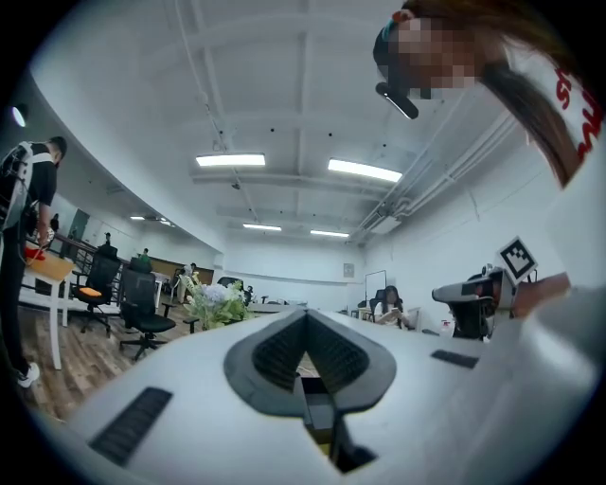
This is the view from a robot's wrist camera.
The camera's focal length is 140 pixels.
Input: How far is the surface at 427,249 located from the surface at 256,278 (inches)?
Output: Approximately 208.0in.
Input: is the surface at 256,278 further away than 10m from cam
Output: No.
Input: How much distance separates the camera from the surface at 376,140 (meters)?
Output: Close to 2.133m.
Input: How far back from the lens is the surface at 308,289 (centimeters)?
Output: Roughly 512.4cm.
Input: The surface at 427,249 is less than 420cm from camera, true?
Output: Yes.
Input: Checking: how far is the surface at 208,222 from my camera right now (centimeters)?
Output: I'd say 409.5cm.
